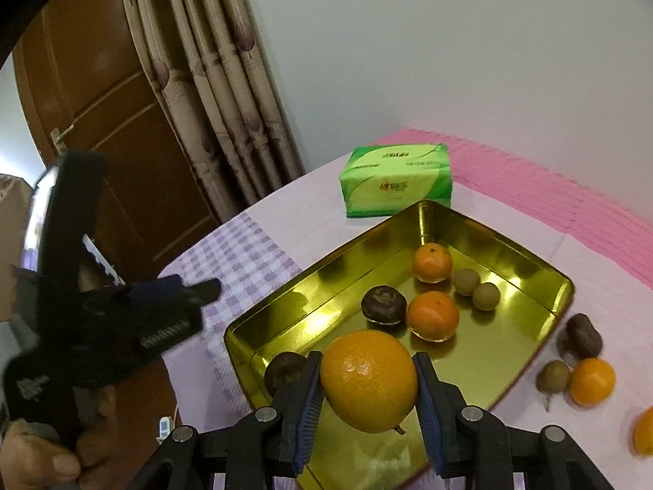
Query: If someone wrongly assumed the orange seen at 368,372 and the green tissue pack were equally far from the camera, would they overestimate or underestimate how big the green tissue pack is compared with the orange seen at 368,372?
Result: underestimate
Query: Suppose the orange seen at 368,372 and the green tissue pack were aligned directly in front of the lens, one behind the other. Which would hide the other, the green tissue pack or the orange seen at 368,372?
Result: the orange
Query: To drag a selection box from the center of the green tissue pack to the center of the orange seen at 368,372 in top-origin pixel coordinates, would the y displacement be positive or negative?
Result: positive
